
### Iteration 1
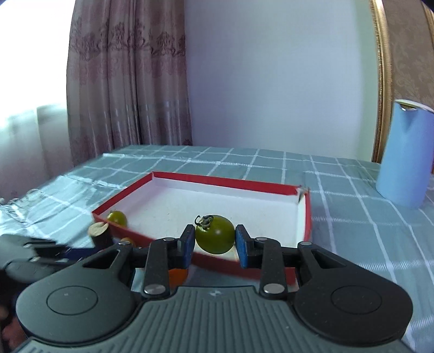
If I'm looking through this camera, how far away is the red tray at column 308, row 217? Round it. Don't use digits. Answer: Ten inches.

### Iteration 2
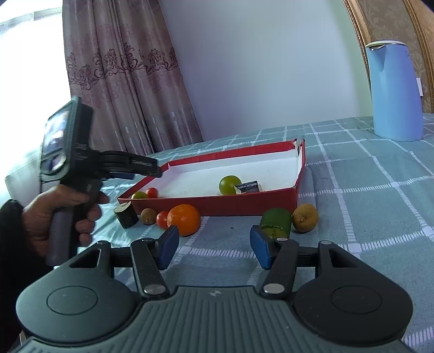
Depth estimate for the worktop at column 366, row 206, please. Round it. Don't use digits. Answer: Seven inches.
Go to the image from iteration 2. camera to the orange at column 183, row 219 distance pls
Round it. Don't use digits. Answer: Ten inches.
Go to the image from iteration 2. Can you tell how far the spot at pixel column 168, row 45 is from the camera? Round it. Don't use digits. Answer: Fifty inches.

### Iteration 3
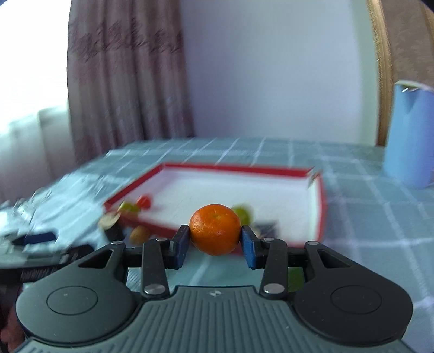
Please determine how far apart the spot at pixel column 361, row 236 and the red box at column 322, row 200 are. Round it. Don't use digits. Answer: Three inches.
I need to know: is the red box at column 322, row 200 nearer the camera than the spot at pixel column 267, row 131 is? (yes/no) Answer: Yes.
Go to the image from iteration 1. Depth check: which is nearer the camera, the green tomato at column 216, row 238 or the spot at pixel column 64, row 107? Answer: The green tomato at column 216, row 238.
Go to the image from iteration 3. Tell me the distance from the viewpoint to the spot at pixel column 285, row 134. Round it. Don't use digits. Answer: Forty-four inches.

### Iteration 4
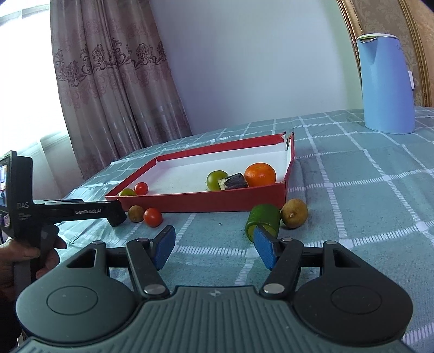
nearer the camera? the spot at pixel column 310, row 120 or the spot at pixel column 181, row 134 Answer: The spot at pixel column 310, row 120.

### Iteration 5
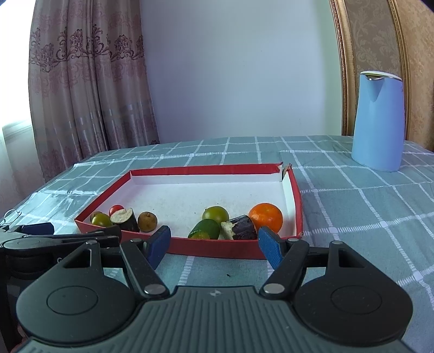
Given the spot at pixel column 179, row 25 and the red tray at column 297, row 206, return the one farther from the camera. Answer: The spot at pixel column 179, row 25.
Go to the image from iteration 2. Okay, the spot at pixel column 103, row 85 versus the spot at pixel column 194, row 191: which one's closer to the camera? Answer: The spot at pixel column 194, row 191.
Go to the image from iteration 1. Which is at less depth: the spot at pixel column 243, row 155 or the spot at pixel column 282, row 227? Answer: The spot at pixel column 282, row 227.
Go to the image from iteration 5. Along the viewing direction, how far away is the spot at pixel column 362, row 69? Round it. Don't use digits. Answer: Twenty-six inches.
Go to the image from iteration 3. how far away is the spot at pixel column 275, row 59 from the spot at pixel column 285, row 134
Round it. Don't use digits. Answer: Eighteen inches.
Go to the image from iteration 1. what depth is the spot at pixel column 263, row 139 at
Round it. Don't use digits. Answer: Forty-seven inches.
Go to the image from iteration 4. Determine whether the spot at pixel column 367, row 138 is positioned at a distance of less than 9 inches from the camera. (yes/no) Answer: No.
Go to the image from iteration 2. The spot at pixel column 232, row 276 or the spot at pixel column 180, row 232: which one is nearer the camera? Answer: The spot at pixel column 232, row 276.
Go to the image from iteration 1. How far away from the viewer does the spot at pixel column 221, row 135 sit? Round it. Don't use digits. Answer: Fifty-three inches.
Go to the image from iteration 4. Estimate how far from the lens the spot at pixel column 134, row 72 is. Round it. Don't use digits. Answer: Forty-two inches.
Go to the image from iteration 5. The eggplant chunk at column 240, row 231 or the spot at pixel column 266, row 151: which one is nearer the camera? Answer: The eggplant chunk at column 240, row 231.
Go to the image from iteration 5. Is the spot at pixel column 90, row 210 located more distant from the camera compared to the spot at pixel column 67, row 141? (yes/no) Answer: No.
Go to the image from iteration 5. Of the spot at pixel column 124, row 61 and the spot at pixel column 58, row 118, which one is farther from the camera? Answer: The spot at pixel column 124, row 61.
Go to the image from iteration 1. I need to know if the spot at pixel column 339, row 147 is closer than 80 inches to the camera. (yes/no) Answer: Yes.
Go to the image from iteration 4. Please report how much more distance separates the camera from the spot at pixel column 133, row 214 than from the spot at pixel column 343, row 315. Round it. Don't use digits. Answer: Ten inches.
